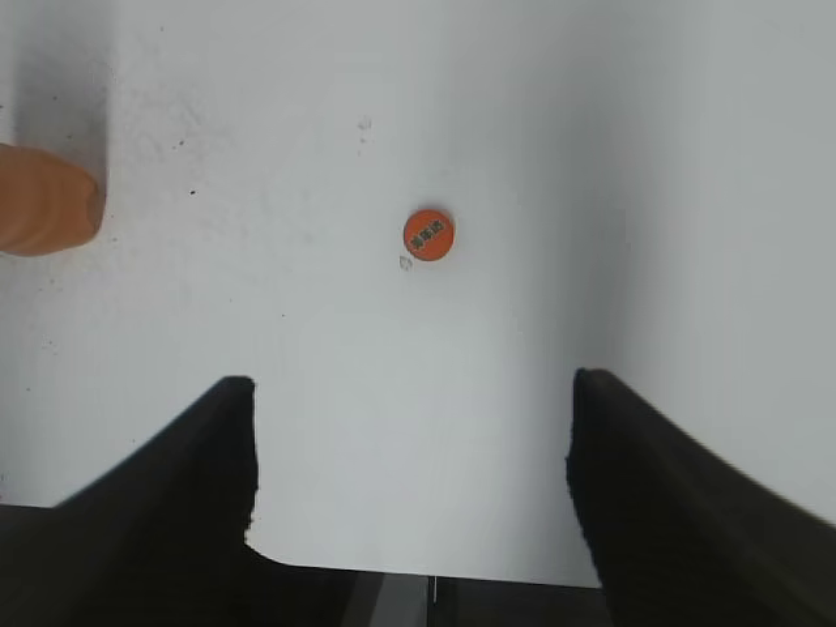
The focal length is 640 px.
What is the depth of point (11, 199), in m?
0.31
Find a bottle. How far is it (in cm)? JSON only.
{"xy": [50, 199], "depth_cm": 34.0}
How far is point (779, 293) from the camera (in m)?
0.36
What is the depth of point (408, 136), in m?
0.37
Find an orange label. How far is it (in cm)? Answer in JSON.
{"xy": [427, 231], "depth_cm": 36.3}
